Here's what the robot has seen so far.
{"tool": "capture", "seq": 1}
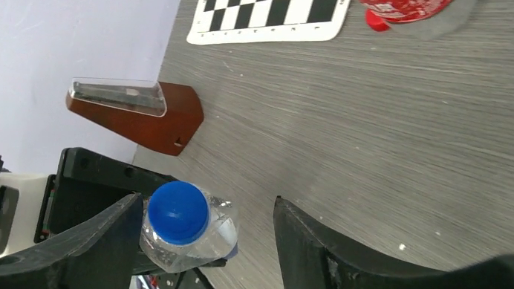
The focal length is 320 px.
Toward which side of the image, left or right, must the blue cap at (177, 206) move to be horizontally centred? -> Right.
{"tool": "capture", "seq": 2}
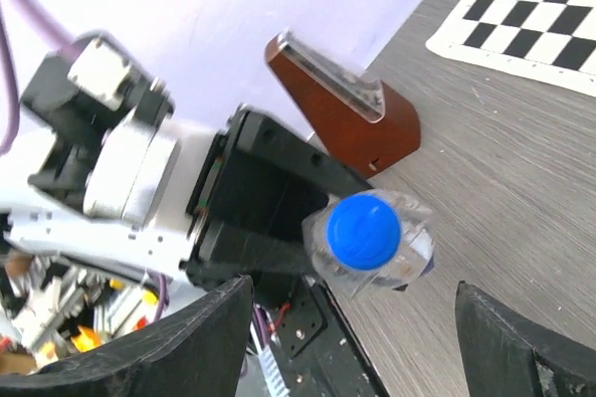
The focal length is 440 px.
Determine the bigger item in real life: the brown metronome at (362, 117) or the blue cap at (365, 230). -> The brown metronome.
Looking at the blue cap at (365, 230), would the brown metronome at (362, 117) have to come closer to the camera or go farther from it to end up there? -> Closer.
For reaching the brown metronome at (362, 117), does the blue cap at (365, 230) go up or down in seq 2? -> Up.
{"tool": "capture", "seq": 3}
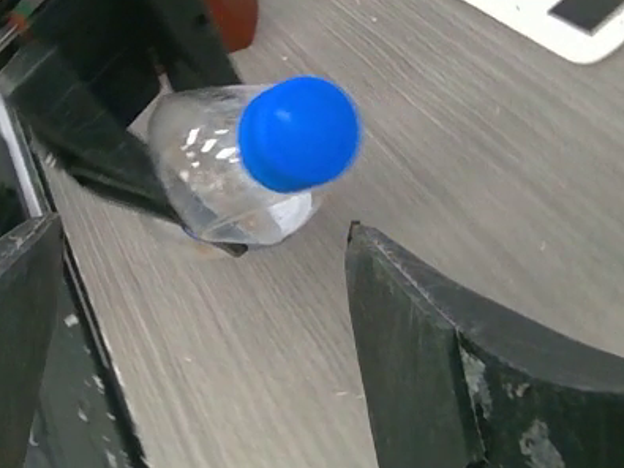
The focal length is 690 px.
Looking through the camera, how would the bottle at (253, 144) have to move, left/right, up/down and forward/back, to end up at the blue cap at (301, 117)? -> Right by 1.2 centimeters, up by 0.7 centimeters, back by 0.5 centimeters.
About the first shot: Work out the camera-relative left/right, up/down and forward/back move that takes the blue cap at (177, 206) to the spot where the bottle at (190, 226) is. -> Right by 0.7 centimeters, down by 0.9 centimeters, back by 0.2 centimeters.
